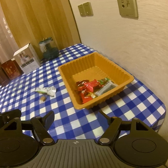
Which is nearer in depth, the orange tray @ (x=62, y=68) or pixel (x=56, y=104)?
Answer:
Between the orange tray @ (x=62, y=68) and pixel (x=56, y=104), the one closer to the camera is pixel (x=56, y=104).
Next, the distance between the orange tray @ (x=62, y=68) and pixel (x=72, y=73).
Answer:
The distance from the orange tray @ (x=62, y=68) to pixel (x=72, y=73) is 5.9 centimetres.
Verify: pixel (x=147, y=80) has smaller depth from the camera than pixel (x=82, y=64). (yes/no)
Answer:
yes
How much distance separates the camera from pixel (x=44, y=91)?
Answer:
In this image, the depth of pixel (x=44, y=91) is roughly 40.1 centimetres.
